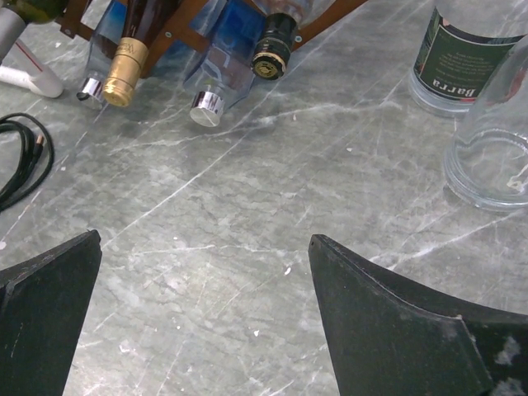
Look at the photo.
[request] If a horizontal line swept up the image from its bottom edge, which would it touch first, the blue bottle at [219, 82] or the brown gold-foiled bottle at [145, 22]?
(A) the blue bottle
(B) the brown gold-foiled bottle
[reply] (A)
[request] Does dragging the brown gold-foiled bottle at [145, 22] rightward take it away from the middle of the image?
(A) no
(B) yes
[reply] (A)
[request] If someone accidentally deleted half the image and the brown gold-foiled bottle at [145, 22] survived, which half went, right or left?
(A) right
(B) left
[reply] (A)
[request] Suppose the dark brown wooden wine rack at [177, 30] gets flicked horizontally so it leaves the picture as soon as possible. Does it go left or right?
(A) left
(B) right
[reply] (A)
